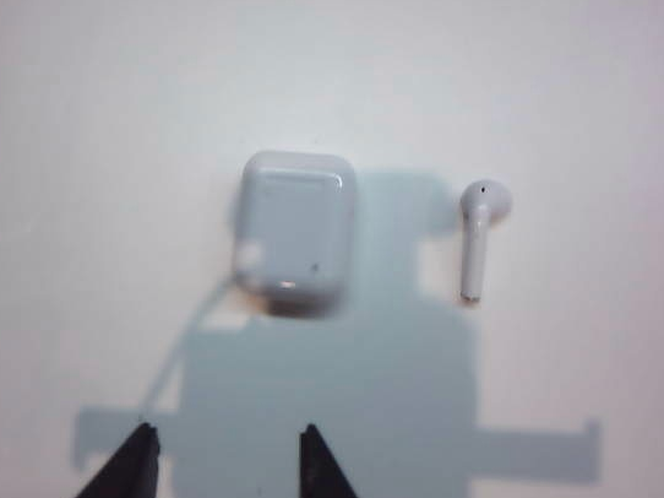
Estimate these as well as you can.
how far from the earphone at (479, 237) are the gripper tips right now
Answer in centimeters.
Answer: approximately 14.3 centimetres
how far from the case at (295, 232) are the gripper tips right now
Answer in centimeters.
Answer: approximately 11.4 centimetres
